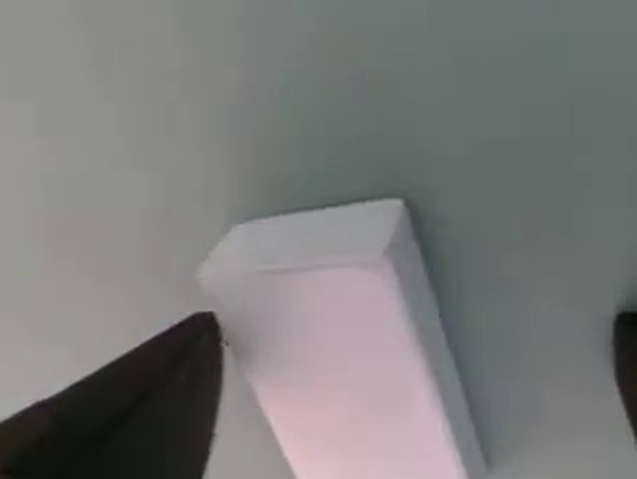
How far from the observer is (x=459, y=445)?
101 mm

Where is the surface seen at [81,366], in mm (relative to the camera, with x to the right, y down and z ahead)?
(-40, 22, 123)

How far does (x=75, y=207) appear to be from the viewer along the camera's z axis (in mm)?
107

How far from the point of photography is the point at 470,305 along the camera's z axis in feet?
0.333

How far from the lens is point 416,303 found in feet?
0.309

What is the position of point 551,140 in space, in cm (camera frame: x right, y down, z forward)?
(3.0, -1.3, 8.8)

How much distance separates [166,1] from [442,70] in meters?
0.036

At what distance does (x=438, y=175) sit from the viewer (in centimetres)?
9.2

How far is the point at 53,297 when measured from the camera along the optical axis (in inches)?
4.59

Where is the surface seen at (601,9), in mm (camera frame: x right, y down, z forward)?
(33, -27, 79)

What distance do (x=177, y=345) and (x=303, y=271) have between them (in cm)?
1.9

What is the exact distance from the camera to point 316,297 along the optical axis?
92 mm

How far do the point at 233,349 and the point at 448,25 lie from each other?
0.170ft

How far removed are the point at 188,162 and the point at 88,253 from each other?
0.026 meters

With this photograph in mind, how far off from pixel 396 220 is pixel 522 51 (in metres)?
0.026

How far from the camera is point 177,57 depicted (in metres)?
0.092

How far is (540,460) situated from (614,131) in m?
0.057

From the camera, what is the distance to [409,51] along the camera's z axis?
8.6cm
